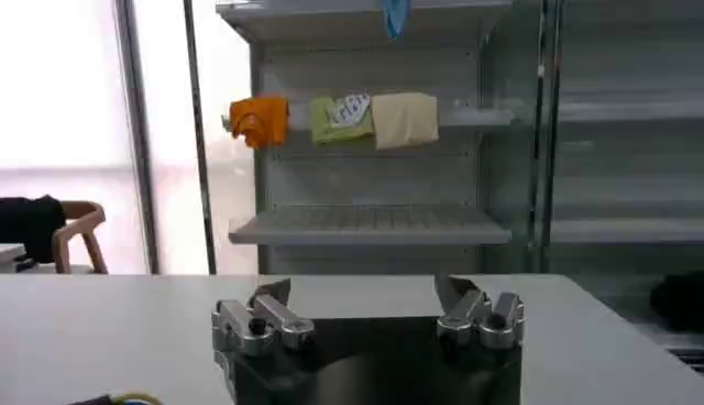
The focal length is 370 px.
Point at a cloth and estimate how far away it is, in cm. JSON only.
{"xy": [404, 111], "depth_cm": 107.9}
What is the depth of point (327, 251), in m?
1.523
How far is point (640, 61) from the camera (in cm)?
127.5
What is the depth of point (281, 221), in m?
1.303
